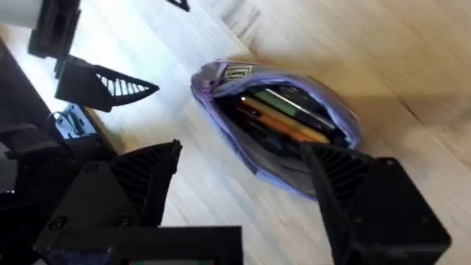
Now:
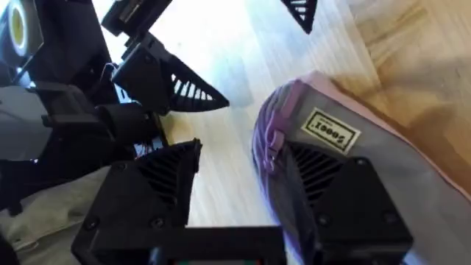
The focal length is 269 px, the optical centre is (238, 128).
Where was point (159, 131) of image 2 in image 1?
[112, 154]
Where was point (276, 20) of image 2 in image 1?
[181, 39]
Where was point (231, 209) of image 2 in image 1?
[189, 188]
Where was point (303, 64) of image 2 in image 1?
[207, 60]
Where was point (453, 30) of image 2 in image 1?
[276, 16]
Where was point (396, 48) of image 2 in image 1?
[253, 33]
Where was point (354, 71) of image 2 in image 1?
[237, 54]
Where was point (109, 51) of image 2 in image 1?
[49, 107]
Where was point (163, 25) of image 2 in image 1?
hidden
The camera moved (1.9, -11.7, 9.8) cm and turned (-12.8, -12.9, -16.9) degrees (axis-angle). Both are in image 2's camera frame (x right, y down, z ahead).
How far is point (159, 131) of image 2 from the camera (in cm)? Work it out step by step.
Match in image 1: (112, 154)
Lens distortion: small
Without the rotation = (112, 154) rotated by (12.8, 12.9, 16.9) degrees = (184, 67)
Disparity in y = 67 − 131 = -64 px
Pixels from centre = 67 − 128 = -61 px
Depth = (focal length × move down − pixels from centre × move ahead) / disparity = (269 × (-11.7) − (-61) × 9.8) / (-64) = (-3147.3 − (-597.8)) / (-64) = -2549.5 / (-64) = 39.8 cm
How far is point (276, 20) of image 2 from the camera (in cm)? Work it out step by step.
Match in image 1: (181, 39)
Lens distortion: small
Without the rotation = (181, 39) rotated by (12.8, 12.9, 16.9) degrees = (279, -37)
Disparity in y = -37 − 20 = -57 px
Pixels from centre = -37 − 128 = -165 px
Depth = (focal length × move down − pixels from centre × move ahead) / disparity = (269 × (-11.7) − (-165) × 9.8) / (-57) = (-3147.3 − (-1617)) / (-57) = -1530.3 / (-57) = 26.8 cm
